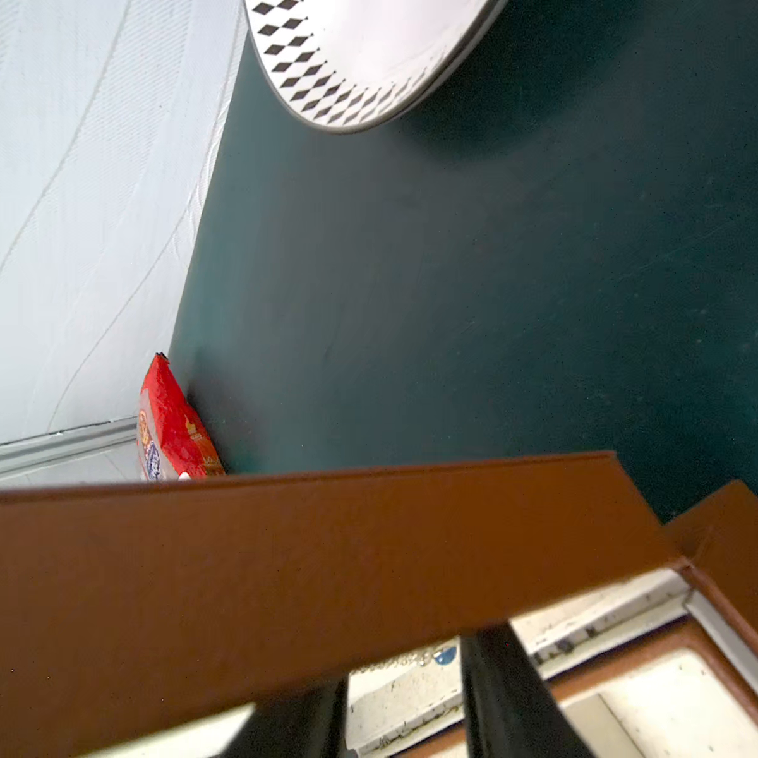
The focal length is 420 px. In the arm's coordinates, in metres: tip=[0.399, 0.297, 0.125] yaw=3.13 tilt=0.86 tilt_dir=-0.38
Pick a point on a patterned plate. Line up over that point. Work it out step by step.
Patterned plate: at (354, 59)
Spot straight below the gripper: (607, 467)
Error right in the picture ≈ -0.139 m
Error up in the picture ≈ 0.175 m
Picture right, in the arm's axes = (cos(yaw), sin(yaw)) = (cos(3.13), sin(3.13)) = (-1.000, 0.012)
Picture up, in the arm's axes = (-sin(yaw), cos(yaw)) = (-0.012, -1.000)
Move = error right × picture right + error up × picture up = -0.139 × (-1.000, 0.012) + 0.175 × (-0.012, -1.000) = (0.137, -0.177) m
Goal = tip + move = (0.399, 0.297) + (0.137, -0.177) = (0.536, 0.120) m
Distance to move = √(0.137² + (-0.177)²) = 0.224 m
Lined up before the move (within 0.02 m)? 0.224 ≥ 0.02, so no
